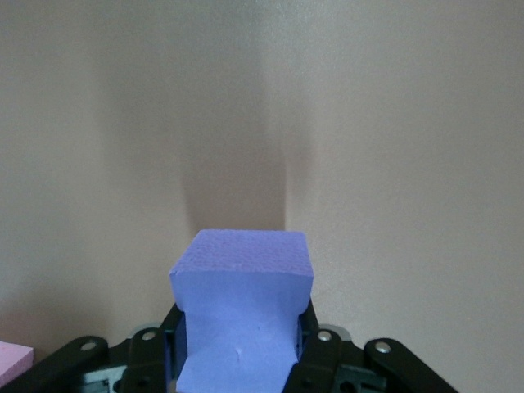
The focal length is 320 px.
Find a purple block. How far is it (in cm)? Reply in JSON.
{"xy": [241, 282], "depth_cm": 13.0}
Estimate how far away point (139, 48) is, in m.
0.213
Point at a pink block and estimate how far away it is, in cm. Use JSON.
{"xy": [15, 356], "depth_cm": 24.2}
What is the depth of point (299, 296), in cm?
13.1
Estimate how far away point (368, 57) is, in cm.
21.1
